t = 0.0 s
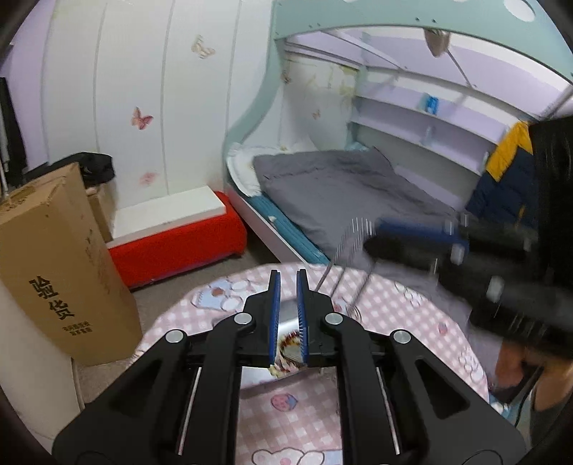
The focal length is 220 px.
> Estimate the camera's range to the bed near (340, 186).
about 1179 millimeters
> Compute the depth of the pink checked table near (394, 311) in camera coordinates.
about 331 millimeters
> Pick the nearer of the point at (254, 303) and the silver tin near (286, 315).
the point at (254, 303)
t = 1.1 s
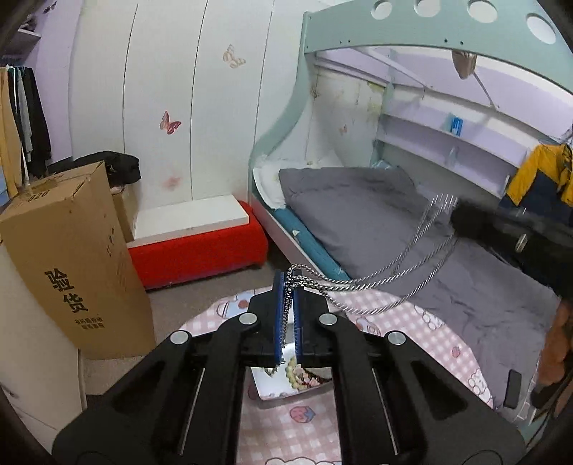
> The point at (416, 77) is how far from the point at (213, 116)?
about 1363 millimeters
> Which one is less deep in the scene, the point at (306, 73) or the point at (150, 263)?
the point at (150, 263)
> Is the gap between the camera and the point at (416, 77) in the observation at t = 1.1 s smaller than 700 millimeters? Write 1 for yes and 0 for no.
0
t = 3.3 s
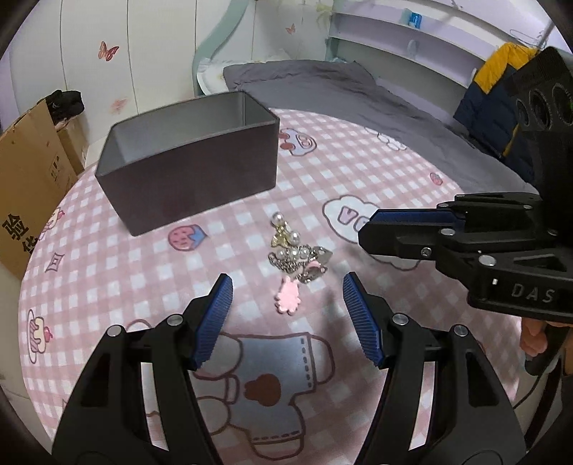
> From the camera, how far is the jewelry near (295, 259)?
about 155 millimeters
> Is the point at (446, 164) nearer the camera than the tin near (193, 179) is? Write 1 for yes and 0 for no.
0
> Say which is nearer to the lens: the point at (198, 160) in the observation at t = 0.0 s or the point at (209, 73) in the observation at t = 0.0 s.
the point at (209, 73) in the observation at t = 0.0 s
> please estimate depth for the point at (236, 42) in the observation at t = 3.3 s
about 1022 millimeters
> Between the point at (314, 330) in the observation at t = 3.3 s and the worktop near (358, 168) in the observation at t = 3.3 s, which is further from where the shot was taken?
the worktop near (358, 168) in the observation at t = 3.3 s
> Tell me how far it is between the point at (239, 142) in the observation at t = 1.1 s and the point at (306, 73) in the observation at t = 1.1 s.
about 621 millimeters
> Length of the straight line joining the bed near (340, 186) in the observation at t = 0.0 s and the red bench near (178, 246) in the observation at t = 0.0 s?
about 913 millimeters
